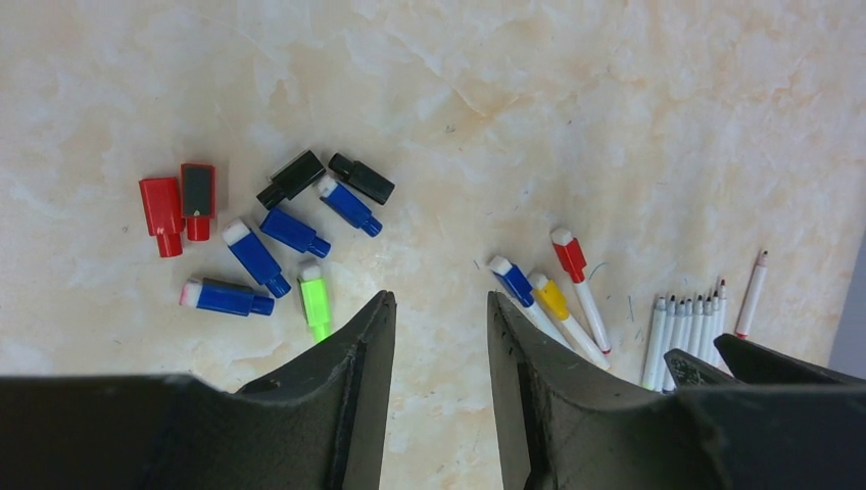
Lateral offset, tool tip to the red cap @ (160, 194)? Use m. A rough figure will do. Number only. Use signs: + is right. -0.12
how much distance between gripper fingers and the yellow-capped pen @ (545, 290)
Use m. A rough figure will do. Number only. 0.15
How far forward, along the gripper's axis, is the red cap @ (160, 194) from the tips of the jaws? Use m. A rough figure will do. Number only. 0.05
